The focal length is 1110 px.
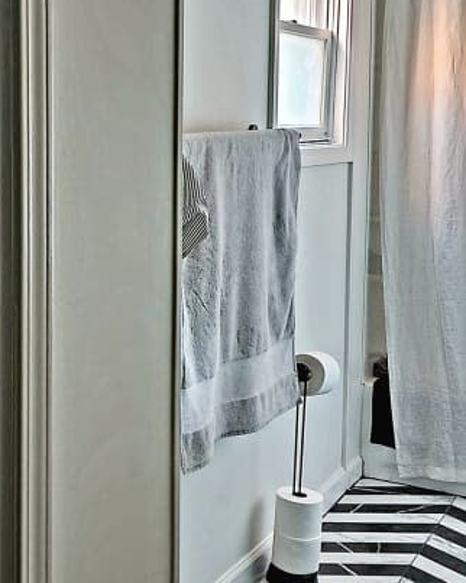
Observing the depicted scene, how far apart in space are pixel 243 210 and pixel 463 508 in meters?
1.72

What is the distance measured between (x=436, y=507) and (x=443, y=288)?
767 mm

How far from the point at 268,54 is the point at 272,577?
1516 millimetres

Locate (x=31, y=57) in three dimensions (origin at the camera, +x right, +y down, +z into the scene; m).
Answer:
(-0.24, -0.28, 1.28)

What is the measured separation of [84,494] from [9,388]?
0.23 meters

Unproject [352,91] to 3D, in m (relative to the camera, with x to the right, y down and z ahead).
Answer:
(0.41, -0.69, 3.85)

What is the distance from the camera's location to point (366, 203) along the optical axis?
4073 millimetres

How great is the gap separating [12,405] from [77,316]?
0.16 m

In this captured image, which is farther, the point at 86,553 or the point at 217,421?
the point at 217,421

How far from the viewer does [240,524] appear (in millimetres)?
3234

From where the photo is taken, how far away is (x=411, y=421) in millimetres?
4113

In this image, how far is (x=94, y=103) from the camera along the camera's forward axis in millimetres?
1432

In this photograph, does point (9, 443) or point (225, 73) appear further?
point (225, 73)

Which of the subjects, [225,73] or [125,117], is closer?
[125,117]

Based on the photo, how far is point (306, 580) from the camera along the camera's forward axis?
3284 millimetres

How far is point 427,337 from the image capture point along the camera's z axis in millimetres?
4036

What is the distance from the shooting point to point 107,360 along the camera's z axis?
1.52 metres

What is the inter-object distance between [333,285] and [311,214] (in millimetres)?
343

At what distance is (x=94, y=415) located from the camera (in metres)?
1.50

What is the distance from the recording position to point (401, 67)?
395 centimetres

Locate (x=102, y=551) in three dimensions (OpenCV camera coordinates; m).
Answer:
(-0.18, 0.36, 1.55)
